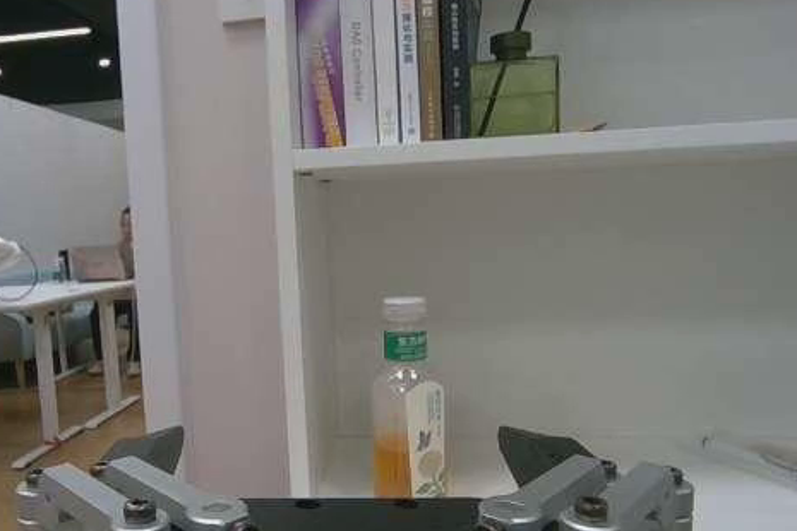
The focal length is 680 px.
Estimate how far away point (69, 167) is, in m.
5.911
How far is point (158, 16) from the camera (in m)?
0.865
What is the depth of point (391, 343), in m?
0.637
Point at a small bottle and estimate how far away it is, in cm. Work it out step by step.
Pixel: (410, 417)
Endpoints: (372, 398), (442, 396)
Size in the image = √((442 − 372)² + (398 − 396)²) = 70 px
Real size ≈ 6.5 cm
Depth = focal length × real size / size in the image = 680 × 6.5 / 70 = 63.1 cm
